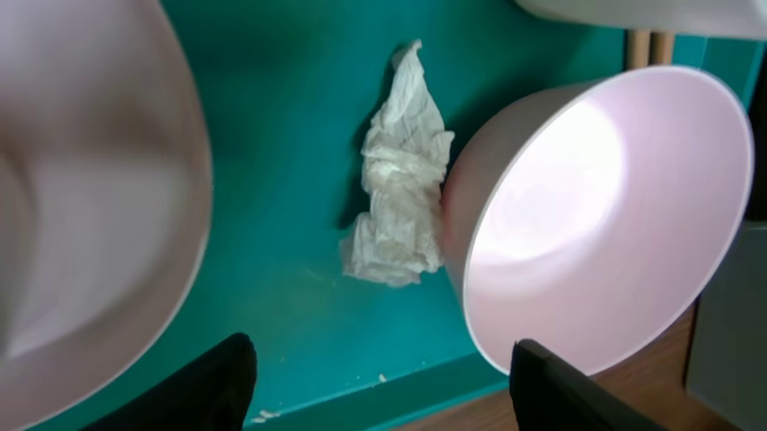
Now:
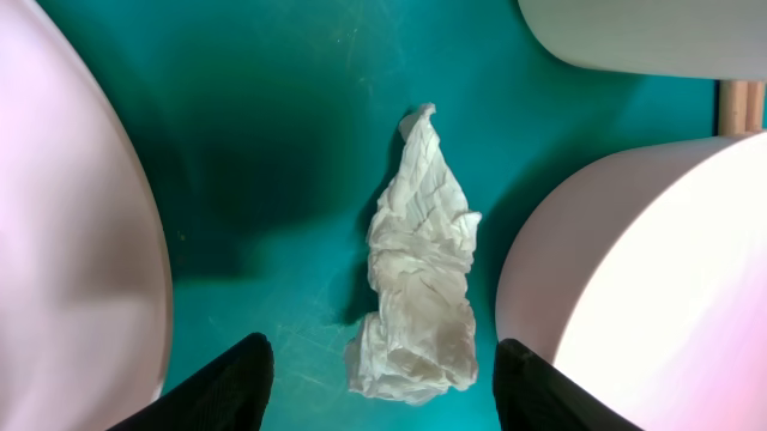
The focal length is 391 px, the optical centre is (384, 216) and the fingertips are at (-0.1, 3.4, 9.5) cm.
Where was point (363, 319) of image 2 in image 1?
[356, 219]
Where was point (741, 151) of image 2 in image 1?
[628, 80]
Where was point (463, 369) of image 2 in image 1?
[433, 253]
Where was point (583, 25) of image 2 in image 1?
out of view
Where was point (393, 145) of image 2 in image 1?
[386, 74]
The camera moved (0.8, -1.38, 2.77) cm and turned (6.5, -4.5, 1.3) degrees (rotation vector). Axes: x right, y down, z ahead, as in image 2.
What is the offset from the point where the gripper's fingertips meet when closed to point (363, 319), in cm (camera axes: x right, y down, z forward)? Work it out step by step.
Same point in image 1: (356, 219)
Lens distortion: small
With the camera's turn undone = (356, 219) rotated by (-6.5, 4.5, -1.3) degrees = (387, 264)
Disparity in y = 264 - 319 = -55 px
Pixels from centre = 264 - 216 = 48 px
Depth = (focal length · move down - pixels from centre · move ahead) / disparity = (391 · (-1.38) - 48 · 2.77) / (-55) = (-539.58 - 132.96) / (-55) = -672.54 / (-55) = 12.2 cm
Right of the camera = (x - centre x) · depth / focal length = (363 - 384) · 12.2 / 391 = -0.7 cm
Down from the camera = (y - centre y) · depth / focal length = (319 - 216) · 12.2 / 391 = 3.2 cm
From the fingertips = (right, down, depth) - fingertips = (-0.7, 3.2, 12.2) - (-0.1, 3.4, 9.5) = (-0.6, -0.2, 2.7) cm
Between the fingers? no
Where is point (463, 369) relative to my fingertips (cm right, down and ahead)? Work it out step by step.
Same point in image 1: (433, 253)
Lens distortion: small
With the camera's turn undone = (433, 253) rotated by (-6.5, 4.5, -1.3) degrees = (467, 298)
Disparity in y = 298 - 369 = -71 px
Pixels from centre = 298 - 216 = 82 px
Depth = (focal length · move down - pixels from centre · move ahead) / disparity = (391 · (-1.38) - 82 · 2.77) / (-71) = (-539.58 - 227.14) / (-71) = -766.72 / (-71) = 10.8 cm
Right of the camera = (x - centre x) · depth / focal length = (463 - 384) · 10.8 / 391 = 2.2 cm
Down from the camera = (y - centre y) · depth / focal length = (369 - 216) · 10.8 / 391 = 4.2 cm
From the fingertips = (right, down, depth) - fingertips = (2.2, 4.2, 10.8) - (-0.1, 3.4, 9.5) = (2.3, 0.8, 1.3) cm
Between the fingers? maybe
